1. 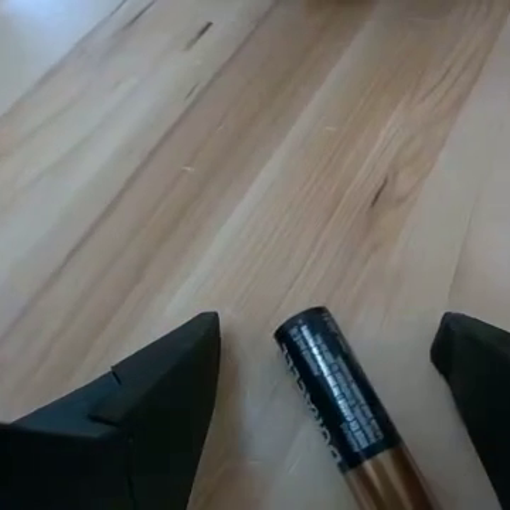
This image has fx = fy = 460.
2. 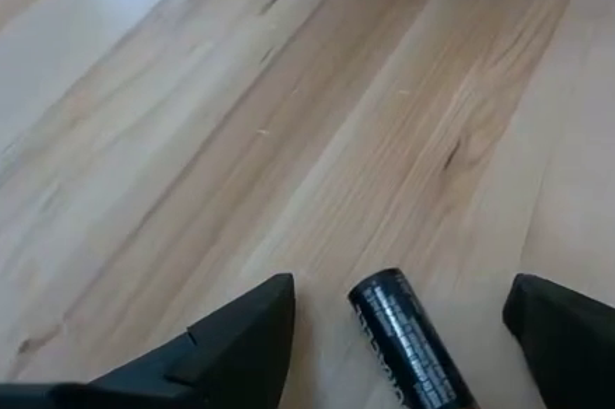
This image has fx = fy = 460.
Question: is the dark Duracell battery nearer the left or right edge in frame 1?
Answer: right

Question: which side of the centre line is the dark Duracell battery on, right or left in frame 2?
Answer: right

